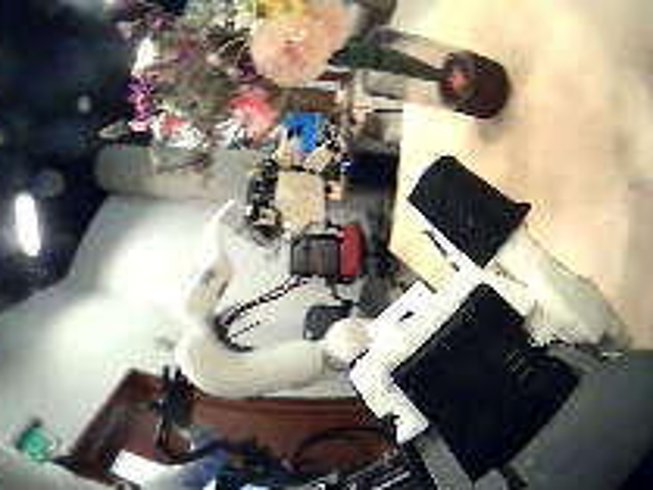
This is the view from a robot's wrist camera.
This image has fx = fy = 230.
Need to know how much deeper point (160, 254) is than point (314, 14).
Answer:
About 196 centimeters
For my depth test, please say which of point (89, 263) and point (139, 179) is the farther object.
Answer:
Point (139, 179)
What's nearer the camera in this picture, point (135, 176) or point (148, 360)?
Answer:
Point (148, 360)
From where this photo was taken, how far away is point (167, 248)?
Answer:
About 215 centimeters
Determine the distance from point (160, 254) to point (89, 263).
Answer:
About 91 centimeters
